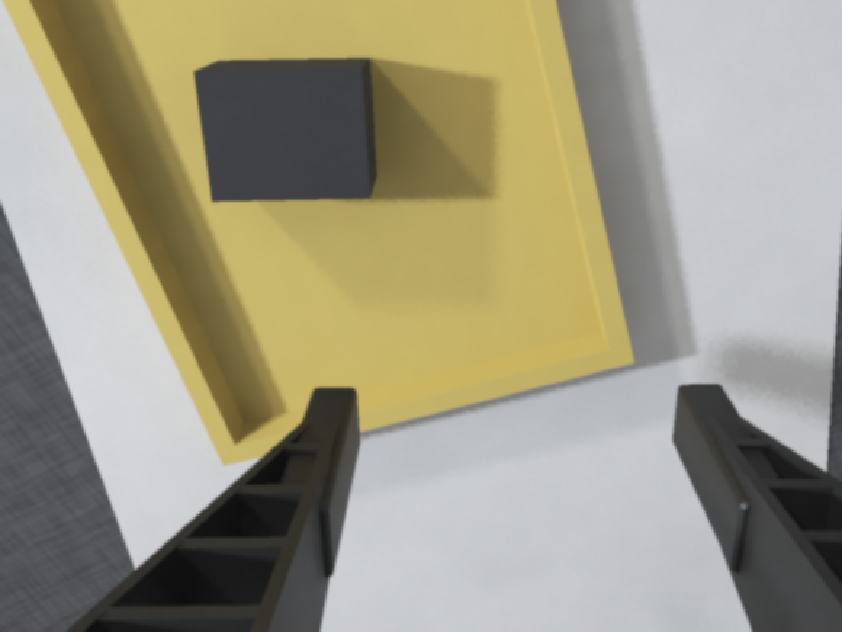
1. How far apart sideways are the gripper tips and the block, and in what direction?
0.045 m left.
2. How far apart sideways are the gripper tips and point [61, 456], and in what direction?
0.119 m left.
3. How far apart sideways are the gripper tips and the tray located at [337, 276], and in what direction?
0.040 m left.
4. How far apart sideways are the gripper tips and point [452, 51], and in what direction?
0.012 m left.
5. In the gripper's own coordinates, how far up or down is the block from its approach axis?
0.044 m up.
